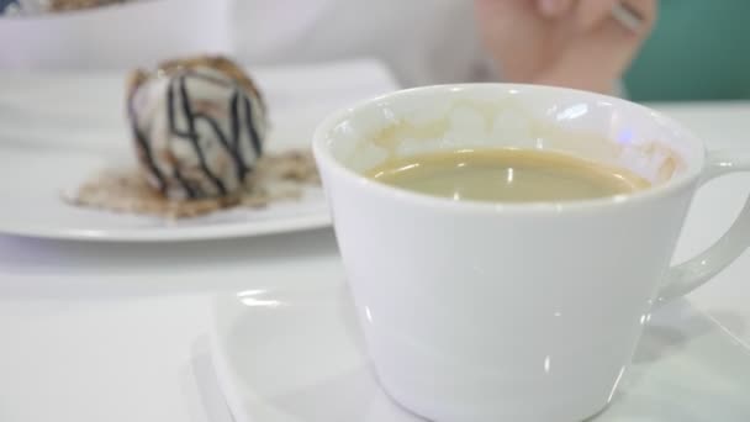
(1) teleop here, will the pastry with white icing at (196, 126) fit between the pads at 10 centimeters open? Answer yes or no.
Solution: Yes.
